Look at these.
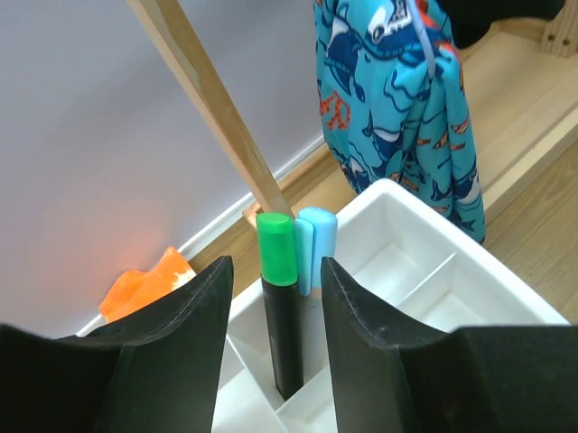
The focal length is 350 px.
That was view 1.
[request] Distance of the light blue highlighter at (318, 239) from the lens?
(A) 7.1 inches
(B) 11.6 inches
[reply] A
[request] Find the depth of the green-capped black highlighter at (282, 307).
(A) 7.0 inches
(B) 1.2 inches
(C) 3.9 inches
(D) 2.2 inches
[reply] A
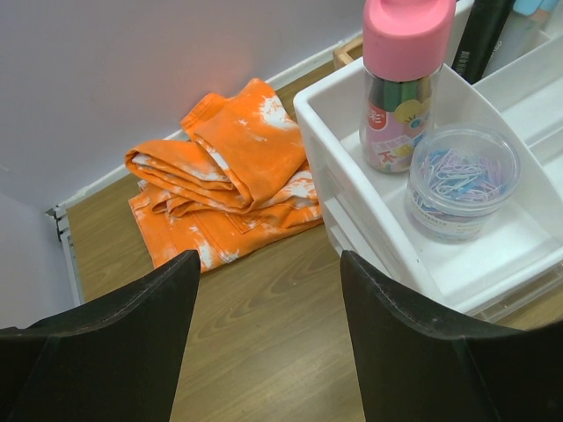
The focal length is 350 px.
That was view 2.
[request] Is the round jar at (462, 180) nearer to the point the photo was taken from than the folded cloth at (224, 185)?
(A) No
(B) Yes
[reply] B
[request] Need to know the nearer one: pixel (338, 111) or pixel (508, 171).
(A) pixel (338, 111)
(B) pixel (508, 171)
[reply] B
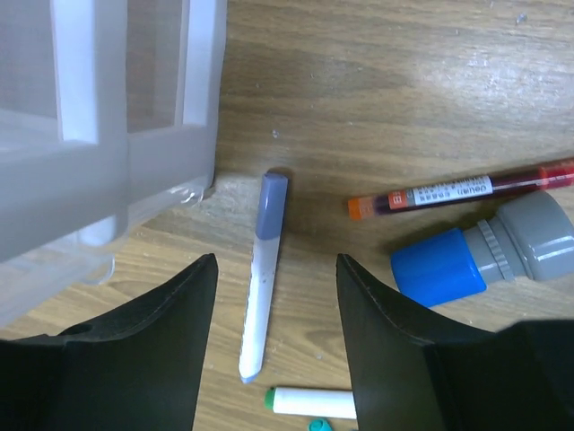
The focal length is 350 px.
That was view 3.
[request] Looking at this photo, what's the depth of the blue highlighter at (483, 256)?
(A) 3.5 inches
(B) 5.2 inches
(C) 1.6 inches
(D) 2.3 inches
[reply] B
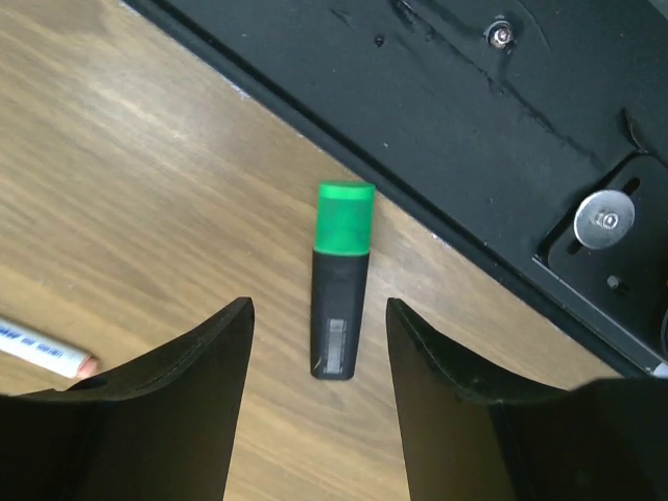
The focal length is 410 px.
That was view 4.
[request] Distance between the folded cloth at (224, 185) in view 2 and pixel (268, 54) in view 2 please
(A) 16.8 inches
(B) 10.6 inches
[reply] B
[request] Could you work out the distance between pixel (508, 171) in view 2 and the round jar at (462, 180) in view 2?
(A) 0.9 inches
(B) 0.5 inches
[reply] A
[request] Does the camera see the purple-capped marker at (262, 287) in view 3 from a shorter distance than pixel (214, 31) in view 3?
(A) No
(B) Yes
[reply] A
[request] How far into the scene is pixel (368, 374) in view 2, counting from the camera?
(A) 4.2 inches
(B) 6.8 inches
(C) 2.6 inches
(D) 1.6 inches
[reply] A
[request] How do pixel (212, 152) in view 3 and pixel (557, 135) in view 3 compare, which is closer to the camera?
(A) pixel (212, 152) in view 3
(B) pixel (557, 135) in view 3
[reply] B
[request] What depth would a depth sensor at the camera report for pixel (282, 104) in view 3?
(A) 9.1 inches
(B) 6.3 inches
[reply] B
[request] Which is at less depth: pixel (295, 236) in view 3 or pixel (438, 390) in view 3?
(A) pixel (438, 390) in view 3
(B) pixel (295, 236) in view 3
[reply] A
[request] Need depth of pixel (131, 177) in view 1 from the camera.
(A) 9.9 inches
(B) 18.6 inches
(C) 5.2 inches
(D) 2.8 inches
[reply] B
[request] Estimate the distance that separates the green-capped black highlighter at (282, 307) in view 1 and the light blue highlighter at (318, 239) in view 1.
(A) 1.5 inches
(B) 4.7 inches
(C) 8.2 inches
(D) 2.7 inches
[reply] A
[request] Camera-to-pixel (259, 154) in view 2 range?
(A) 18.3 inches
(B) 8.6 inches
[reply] A
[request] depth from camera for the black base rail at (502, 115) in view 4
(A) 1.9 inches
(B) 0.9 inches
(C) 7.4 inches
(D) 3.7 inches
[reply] C
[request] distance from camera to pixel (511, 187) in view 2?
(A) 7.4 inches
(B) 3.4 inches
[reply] A
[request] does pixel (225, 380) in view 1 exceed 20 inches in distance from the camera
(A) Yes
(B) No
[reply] B
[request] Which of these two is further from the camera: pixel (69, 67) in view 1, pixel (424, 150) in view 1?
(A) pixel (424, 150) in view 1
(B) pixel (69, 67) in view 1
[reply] B
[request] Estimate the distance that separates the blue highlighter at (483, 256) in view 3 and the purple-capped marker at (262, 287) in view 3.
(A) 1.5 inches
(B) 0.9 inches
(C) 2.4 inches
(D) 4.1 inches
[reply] D
